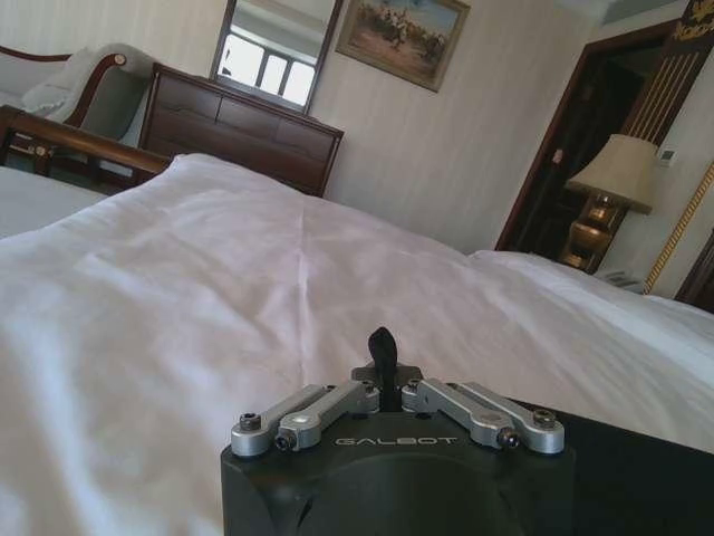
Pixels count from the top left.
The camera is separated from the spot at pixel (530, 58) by 3.289 meters.
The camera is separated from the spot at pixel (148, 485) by 0.204 meters.
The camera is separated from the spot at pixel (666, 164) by 2.297 meters.
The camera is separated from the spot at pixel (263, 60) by 2.992 meters.
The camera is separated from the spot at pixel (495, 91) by 3.326 meters.
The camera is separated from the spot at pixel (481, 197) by 3.562 meters.
